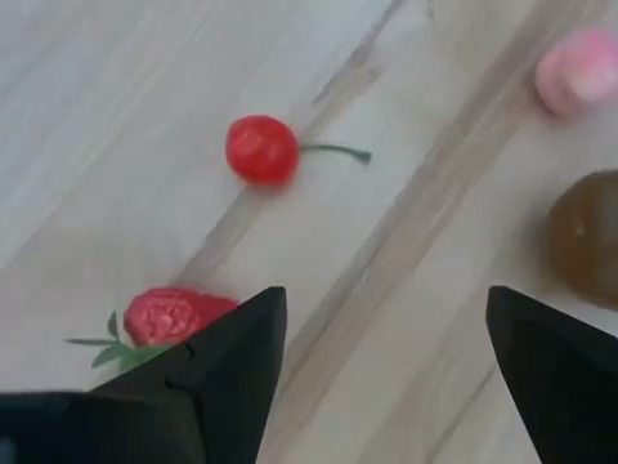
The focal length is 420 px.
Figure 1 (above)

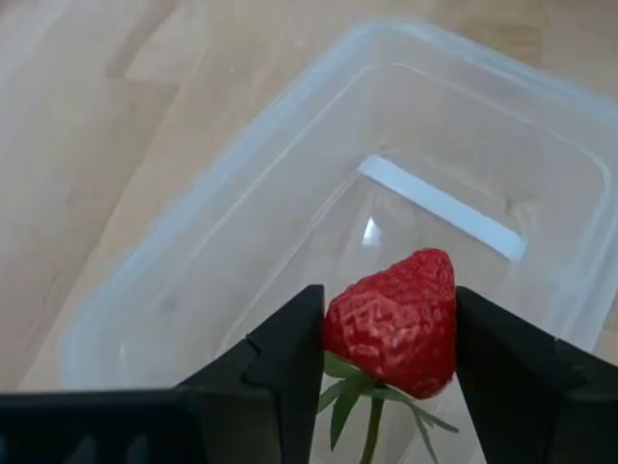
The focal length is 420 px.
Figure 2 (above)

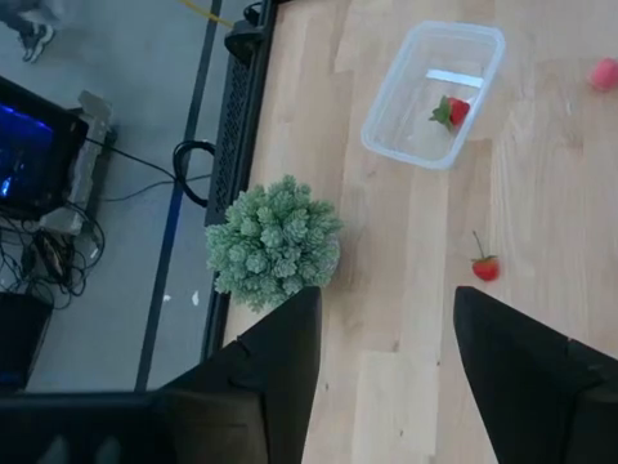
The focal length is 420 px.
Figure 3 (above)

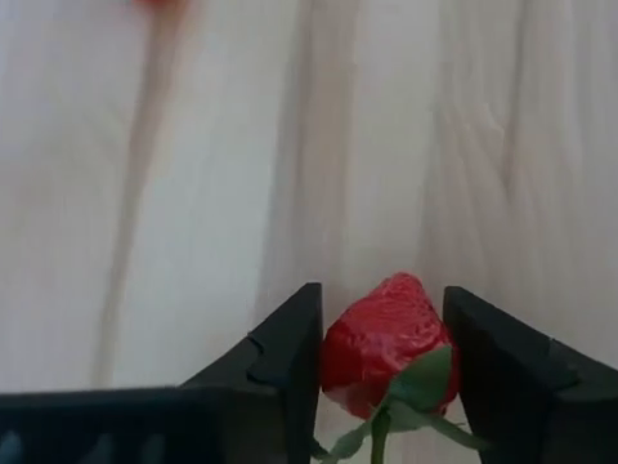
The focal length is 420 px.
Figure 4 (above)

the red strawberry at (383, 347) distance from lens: 8.4 centimeters.
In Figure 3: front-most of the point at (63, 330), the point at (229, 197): The point at (229, 197).
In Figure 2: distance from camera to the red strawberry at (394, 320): 8.5 centimeters.
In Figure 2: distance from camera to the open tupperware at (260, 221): 18.9 centimeters.
